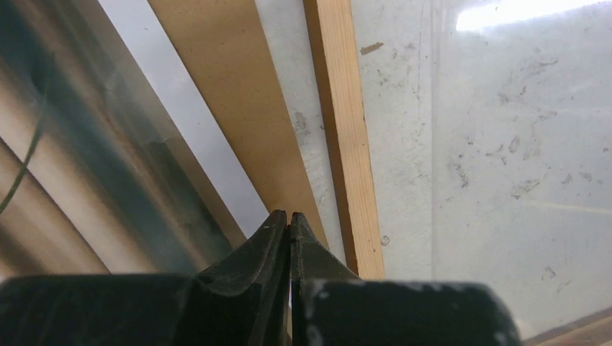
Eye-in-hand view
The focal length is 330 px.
Relative to the camera, the point at <330, 225> sits at a depth of 18.8 cm.
As the crow flies, the point at <386, 190> to the point at <403, 159> is 2.0 cm.
The distance from the point at <447, 24> to the point at <330, 225> is 12.4 cm.
The distance between the lens and the point at <403, 159> is 19.0 cm.
Measured from the camera, the point at <119, 333> is 3.0 cm away.
In camera coordinates, the point at <251, 74> has a depth of 15.0 cm.
Between the point at <274, 110> and the point at <386, 190>, the one lying at greater depth is the point at <386, 190>.
